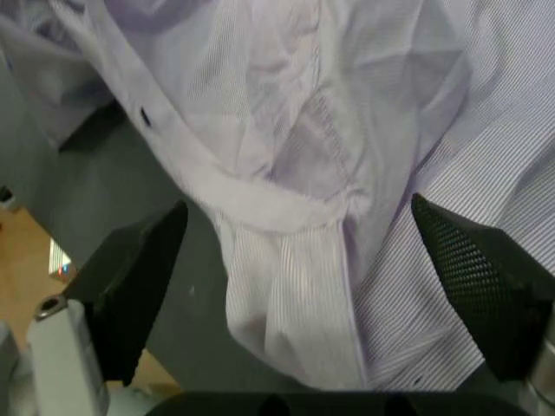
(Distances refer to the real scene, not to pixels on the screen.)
Checking: how far is the spot at (x=67, y=206) from the spot at (x=206, y=102)?
20.6 cm
Can you tell how far the spot at (x=227, y=352) is from the camera?
22.8 cm
Which has the larger depth value, the spot at (x=67, y=206) or the spot at (x=206, y=102)?
the spot at (x=67, y=206)
